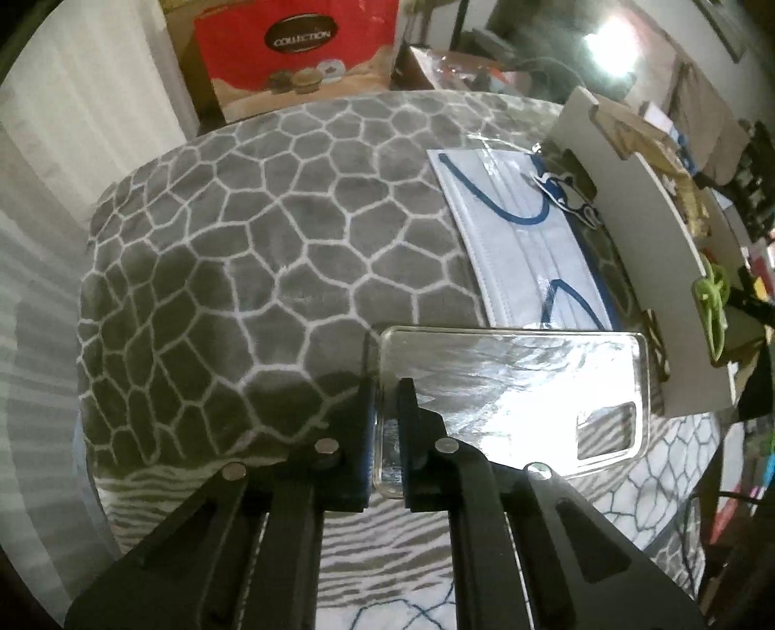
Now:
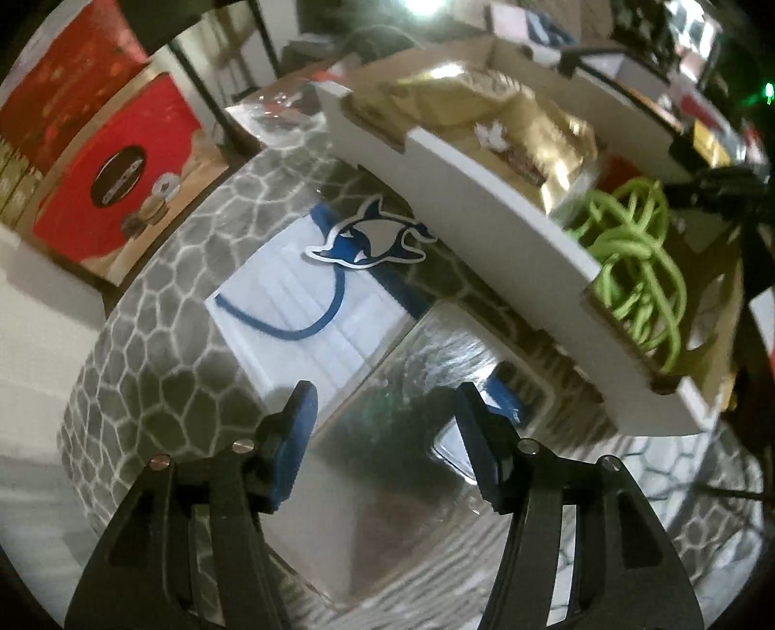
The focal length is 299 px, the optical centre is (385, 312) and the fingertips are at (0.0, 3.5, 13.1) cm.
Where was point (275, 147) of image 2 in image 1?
[501, 97]
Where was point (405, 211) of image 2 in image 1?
[588, 196]
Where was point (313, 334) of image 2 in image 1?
[522, 224]
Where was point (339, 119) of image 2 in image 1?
[582, 117]
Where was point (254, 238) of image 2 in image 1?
[481, 139]
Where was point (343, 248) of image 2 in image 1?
[551, 188]
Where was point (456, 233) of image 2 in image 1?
[625, 224]
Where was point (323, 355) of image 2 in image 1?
[526, 242]
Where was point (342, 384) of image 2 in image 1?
[536, 270]
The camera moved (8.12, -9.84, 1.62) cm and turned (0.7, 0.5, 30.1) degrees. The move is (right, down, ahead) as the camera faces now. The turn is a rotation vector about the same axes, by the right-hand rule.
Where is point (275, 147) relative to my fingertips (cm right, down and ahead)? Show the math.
In image 1: (501, 97)
Lens distortion: too large to triangulate
Estimated depth ≈ 20.4 cm
Right of the camera ≈ -8.9 cm
Down from the camera ≈ -13.3 cm
Offset = (right, down, depth) - fingertips = (-8.9, -13.3, 20.4) - (0.0, 3.5, 13.1) = (-8.9, -16.8, 7.3) cm
Between the fingers? no
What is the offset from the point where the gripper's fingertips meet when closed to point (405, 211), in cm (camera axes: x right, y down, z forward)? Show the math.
In image 1: (588, 196)
Lens distortion: too large to triangulate
Estimated depth ≈ 17.2 cm
Right of the camera ≈ 1.2 cm
Down from the camera ≈ -6.0 cm
Offset = (right, down, depth) - fingertips = (1.2, -6.0, 17.2) - (0.0, 3.5, 13.1) = (1.2, -9.5, 4.1) cm
Between the fingers? no
